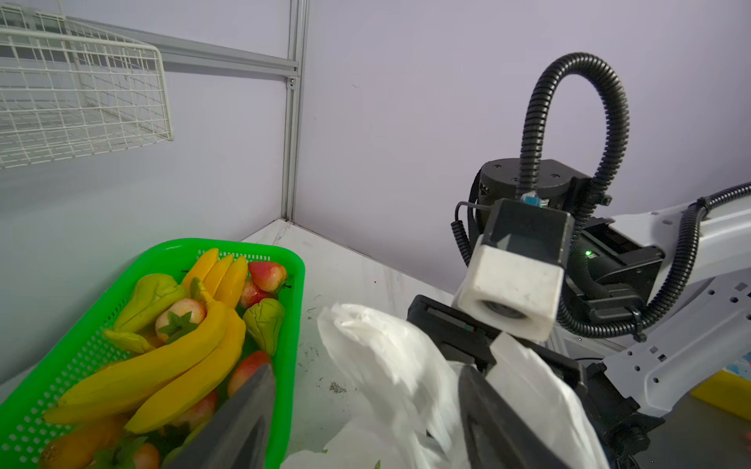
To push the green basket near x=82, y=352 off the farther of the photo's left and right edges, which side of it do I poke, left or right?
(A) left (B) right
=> (A) left
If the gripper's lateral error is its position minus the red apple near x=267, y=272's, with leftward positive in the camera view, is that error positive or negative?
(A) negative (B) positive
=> (A) negative
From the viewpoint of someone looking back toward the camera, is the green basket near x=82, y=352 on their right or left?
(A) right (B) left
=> (A) right
